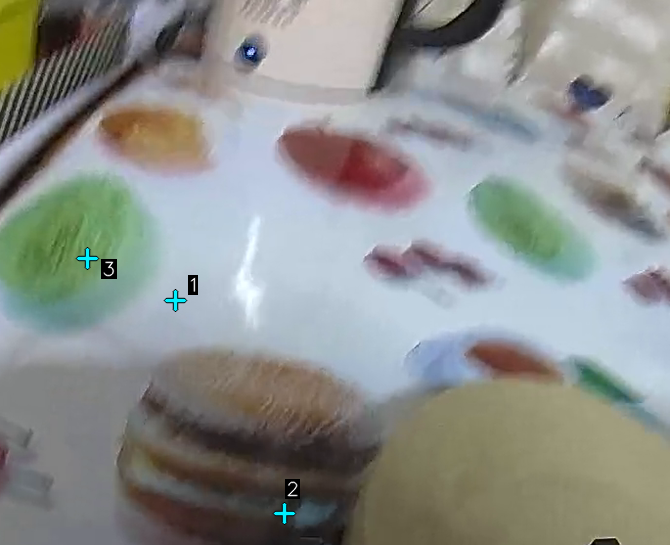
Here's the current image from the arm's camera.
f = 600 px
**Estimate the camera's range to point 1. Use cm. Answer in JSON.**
{"estimate_cm": 25.1}

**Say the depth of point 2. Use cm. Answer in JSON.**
{"estimate_cm": 18.6}

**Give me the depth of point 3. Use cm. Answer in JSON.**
{"estimate_cm": 25.8}

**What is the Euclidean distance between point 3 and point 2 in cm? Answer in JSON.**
{"estimate_cm": 14.8}

